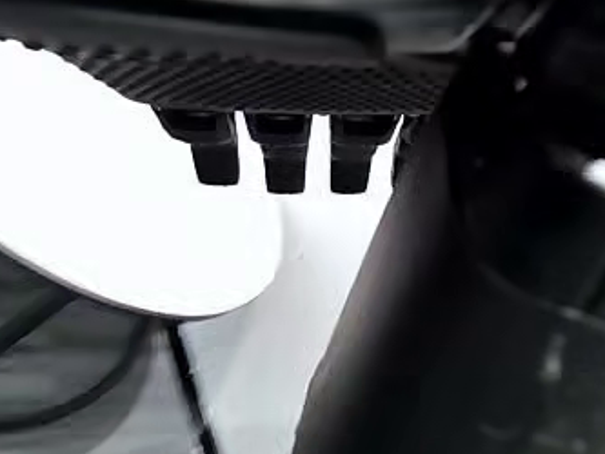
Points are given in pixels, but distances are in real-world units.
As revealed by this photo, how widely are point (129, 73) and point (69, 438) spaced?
0.953 metres

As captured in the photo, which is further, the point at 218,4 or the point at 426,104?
the point at 426,104

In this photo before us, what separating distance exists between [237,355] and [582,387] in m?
1.069

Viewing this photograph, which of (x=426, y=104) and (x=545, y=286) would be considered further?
(x=426, y=104)

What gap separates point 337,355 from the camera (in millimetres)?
78

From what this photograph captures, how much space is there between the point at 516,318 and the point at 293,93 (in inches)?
1.82

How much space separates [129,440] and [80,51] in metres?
1.029

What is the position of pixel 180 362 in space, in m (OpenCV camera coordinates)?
(-0.254, 0.286, 1.165)

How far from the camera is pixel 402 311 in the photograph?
0.063 metres

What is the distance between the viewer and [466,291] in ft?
0.188

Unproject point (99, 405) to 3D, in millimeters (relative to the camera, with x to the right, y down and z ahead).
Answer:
(-350, 311, 963)

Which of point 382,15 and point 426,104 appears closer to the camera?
point 382,15

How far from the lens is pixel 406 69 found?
65 millimetres

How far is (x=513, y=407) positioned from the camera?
6.1 cm

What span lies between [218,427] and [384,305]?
1.098m

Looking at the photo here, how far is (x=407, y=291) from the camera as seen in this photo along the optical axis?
0.206 feet

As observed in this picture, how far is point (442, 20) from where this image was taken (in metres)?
0.055

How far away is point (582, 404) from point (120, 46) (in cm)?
6.5

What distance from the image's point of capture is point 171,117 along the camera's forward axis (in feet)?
0.399

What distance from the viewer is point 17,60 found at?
2.239ft

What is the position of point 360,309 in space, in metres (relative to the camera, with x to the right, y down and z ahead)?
(0.008, 0.011, 0.073)
